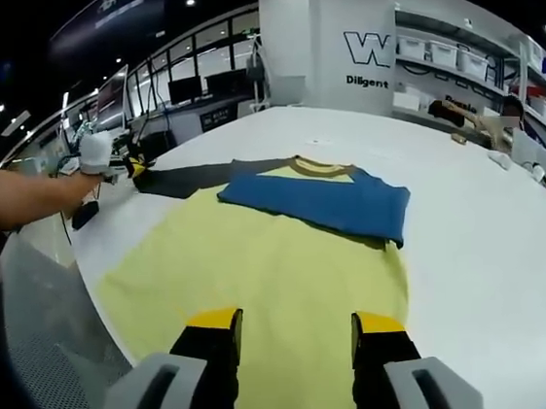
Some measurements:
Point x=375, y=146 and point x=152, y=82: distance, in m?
about 6.141 m
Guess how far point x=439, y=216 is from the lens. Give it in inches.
about 9.8 in
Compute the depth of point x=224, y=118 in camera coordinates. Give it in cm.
about 227.0 cm
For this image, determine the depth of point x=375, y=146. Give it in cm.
about 50.3 cm
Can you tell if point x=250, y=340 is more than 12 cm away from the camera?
yes
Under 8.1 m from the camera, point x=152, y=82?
yes
